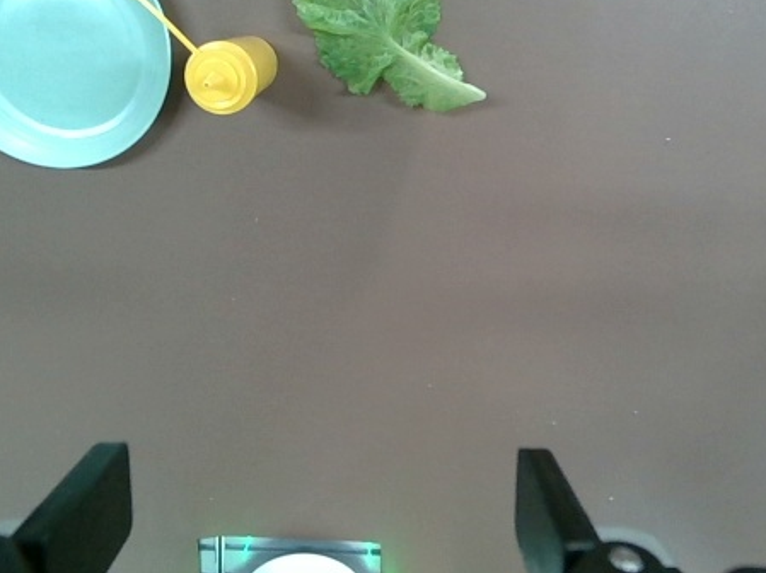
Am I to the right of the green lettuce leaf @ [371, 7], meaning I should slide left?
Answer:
Nope
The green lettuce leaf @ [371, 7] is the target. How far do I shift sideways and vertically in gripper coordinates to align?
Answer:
The alignment correction needed for the green lettuce leaf @ [371, 7] in the gripper frame is 1.3 cm to the right and 19.1 cm up.
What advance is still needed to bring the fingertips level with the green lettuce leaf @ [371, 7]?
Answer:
The green lettuce leaf @ [371, 7] is 40.0 cm ahead.
